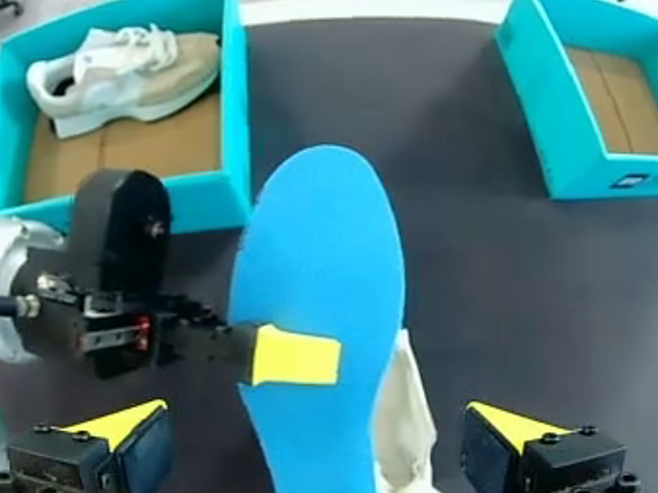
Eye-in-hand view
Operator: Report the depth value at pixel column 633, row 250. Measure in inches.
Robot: Approximately 20 in.
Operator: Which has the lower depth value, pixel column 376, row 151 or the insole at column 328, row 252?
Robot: The insole at column 328, row 252 is closer to the camera.
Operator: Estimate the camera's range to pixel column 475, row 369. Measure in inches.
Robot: Roughly 18 in from the viewpoint.
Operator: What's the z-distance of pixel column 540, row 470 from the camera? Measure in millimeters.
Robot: 65 mm from the camera.
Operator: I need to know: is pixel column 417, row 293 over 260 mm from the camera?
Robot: Yes.
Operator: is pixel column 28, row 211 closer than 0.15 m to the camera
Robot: No.
